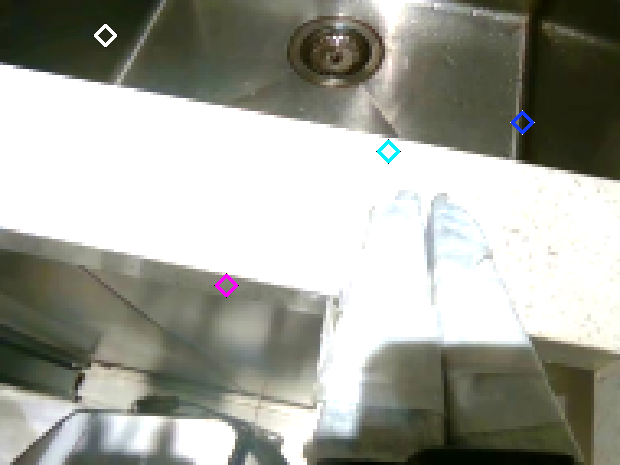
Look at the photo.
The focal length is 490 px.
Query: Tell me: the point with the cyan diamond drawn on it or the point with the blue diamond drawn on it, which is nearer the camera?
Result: point with the cyan diamond drawn on it
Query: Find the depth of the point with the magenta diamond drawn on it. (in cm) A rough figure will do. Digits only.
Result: 26
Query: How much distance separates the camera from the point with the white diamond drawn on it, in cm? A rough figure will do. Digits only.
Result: 56
